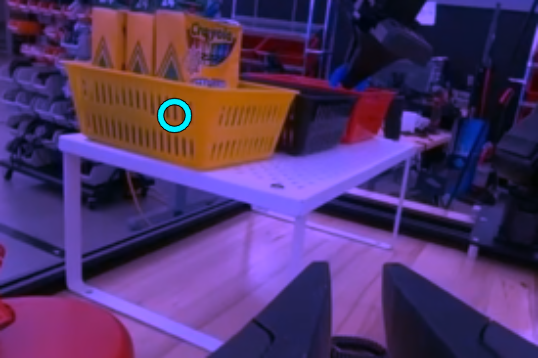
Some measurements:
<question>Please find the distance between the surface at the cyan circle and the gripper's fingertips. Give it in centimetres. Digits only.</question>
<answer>24.5</answer>
